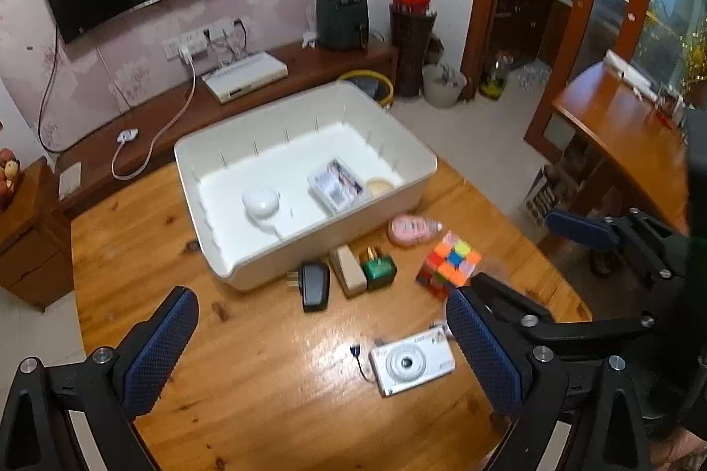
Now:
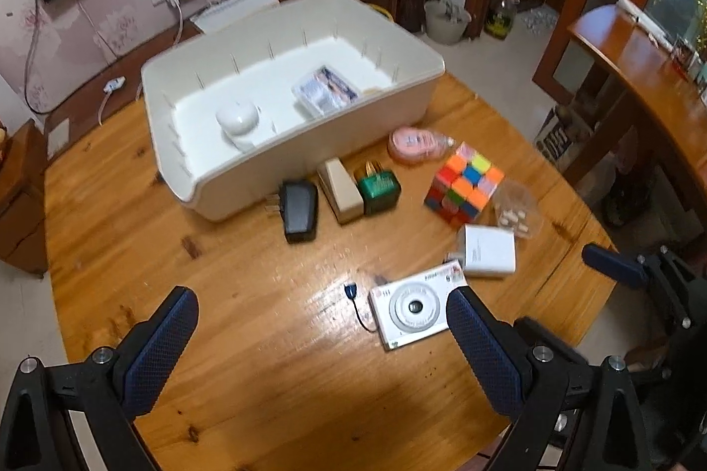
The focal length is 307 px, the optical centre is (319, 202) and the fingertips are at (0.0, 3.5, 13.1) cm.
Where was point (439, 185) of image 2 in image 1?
[428, 268]
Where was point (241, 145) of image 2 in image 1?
[264, 227]
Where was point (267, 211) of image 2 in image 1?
[287, 285]
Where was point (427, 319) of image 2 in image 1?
[415, 371]
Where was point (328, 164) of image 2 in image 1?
[339, 251]
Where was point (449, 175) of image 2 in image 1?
[436, 260]
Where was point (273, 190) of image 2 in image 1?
[293, 268]
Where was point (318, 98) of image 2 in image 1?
[330, 190]
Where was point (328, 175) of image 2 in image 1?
[339, 259]
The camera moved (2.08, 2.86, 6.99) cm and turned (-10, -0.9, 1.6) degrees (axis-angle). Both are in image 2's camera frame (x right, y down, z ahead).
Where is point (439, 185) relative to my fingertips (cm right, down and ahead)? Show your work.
In image 1: (428, 268)
Lens distortion: too large to triangulate
Depth by eye ≈ 26.4 cm
Right of the camera ≈ 10.9 cm
Down from the camera ≈ -1.5 cm
Offset = (right, down, depth) - fingertips = (10.9, -1.5, 26.4) - (0.0, 3.5, 13.1) = (10.9, -5.0, 13.3) cm
If I closed now, would that point be between the fingertips? no
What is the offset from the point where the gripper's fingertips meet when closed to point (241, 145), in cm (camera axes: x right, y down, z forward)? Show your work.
In image 1: (264, 227)
Lens distortion: too large to triangulate
Depth by eye ≈ 34.0 cm
Right of the camera ≈ -9.0 cm
Down from the camera ≈ -6.6 cm
Offset = (right, down, depth) - fingertips = (-9.0, -6.6, 34.0) - (0.0, 3.5, 13.1) = (-9.0, -10.1, 20.9) cm
If I closed now, would that point be between the fingertips? no
